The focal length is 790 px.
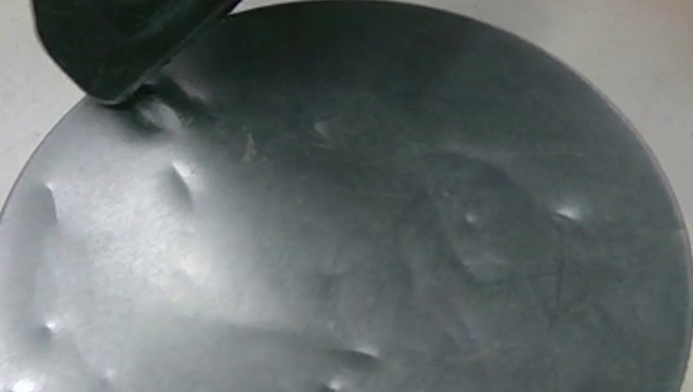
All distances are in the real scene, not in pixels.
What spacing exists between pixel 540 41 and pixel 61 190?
137 mm

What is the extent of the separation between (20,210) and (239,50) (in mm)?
34

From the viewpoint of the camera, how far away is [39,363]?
0.083m

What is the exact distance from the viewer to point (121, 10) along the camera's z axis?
0.302 feet

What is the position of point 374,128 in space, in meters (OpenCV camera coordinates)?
(0.004, -0.008, 0.099)

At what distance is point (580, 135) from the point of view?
0.319 feet

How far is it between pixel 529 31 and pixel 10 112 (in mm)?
127

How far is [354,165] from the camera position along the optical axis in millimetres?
96

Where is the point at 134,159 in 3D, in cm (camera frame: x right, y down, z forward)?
(-2.6, -0.4, 9.8)

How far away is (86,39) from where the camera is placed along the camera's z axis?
95 mm

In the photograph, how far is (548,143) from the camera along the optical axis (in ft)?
0.317

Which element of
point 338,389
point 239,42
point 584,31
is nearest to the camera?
point 338,389

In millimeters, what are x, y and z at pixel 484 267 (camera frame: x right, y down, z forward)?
(15, 8, 87)

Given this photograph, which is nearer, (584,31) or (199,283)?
(199,283)

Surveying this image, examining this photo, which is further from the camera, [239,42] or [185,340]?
[239,42]

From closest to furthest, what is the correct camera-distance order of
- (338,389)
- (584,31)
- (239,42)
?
(338,389), (239,42), (584,31)

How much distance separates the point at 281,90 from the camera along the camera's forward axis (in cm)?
10.3

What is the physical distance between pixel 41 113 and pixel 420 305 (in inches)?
5.36

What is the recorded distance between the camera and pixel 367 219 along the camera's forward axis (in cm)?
9.1

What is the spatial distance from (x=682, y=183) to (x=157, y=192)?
12.5cm

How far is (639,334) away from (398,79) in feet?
0.144

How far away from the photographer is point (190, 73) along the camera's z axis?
10.5cm

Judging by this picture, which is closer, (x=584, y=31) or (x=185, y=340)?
(x=185, y=340)
